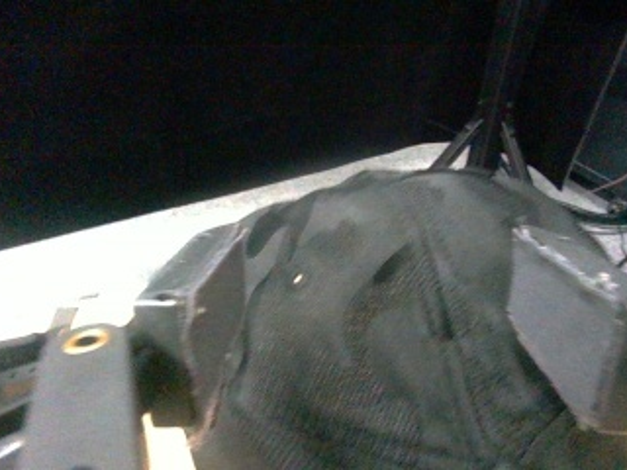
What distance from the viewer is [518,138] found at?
4.531 feet

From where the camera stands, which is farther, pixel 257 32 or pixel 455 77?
pixel 455 77

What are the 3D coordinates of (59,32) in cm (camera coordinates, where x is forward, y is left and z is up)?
(88.9, 51.7, 41.5)

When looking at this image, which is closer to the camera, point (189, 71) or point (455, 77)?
point (189, 71)

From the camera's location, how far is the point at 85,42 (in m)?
0.917

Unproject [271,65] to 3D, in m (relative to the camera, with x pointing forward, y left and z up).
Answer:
(1.115, 0.109, 0.443)

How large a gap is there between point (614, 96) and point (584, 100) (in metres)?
0.171

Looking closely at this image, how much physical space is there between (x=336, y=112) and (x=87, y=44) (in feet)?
2.154

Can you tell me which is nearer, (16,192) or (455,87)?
(16,192)

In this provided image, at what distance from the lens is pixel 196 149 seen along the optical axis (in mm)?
1187

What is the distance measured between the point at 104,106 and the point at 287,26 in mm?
479

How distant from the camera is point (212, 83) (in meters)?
1.087

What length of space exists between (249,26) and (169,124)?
0.318 meters

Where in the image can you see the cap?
(410, 324)

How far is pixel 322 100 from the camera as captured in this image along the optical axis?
1.237m

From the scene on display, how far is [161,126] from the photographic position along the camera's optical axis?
1.106 metres

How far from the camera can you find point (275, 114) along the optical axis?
47.64 inches

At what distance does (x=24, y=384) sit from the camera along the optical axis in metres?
0.265
